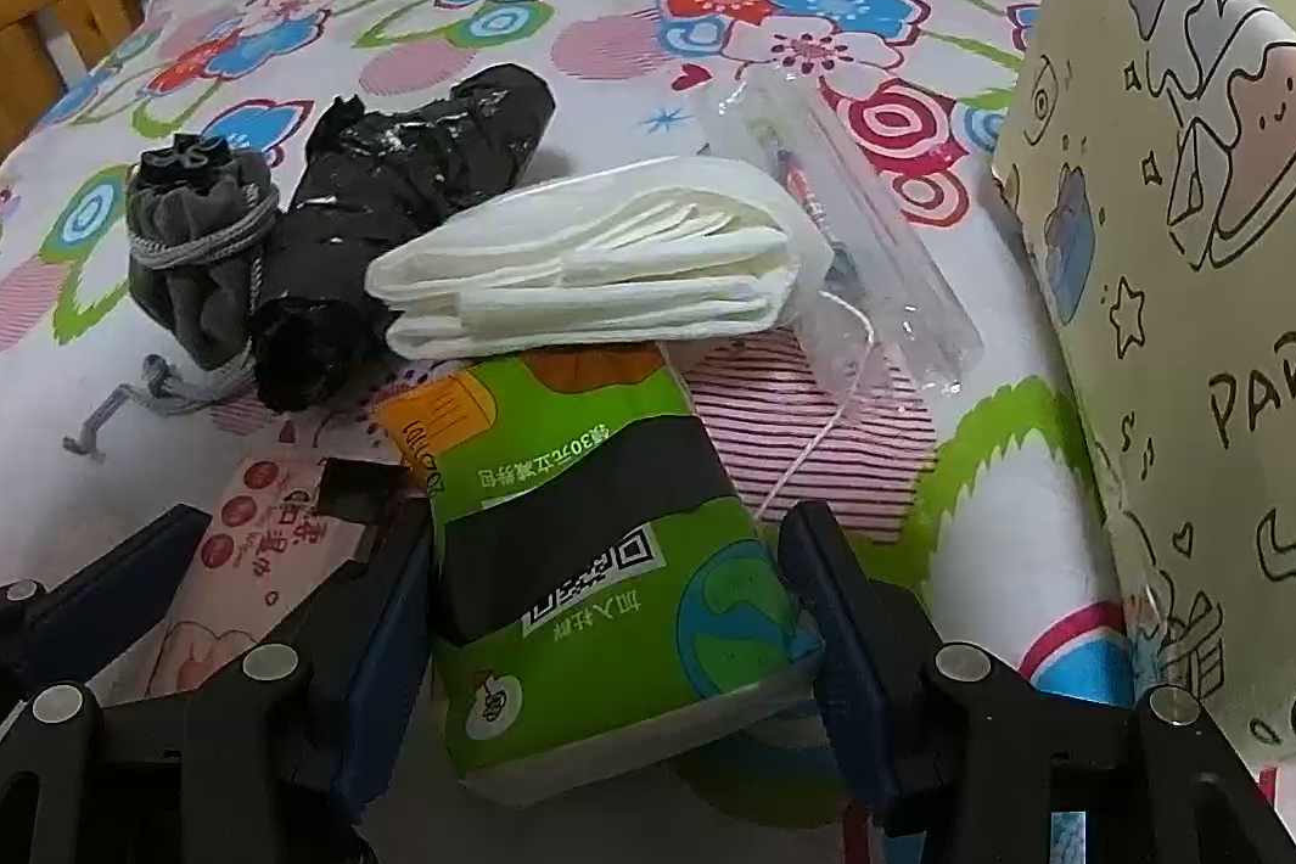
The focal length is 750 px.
the white cloth seen at (658,248) tip-to-tip length ... 3.3 inches
the white cloth seen at (658,248) distance from viewpoint ... 4.9 inches
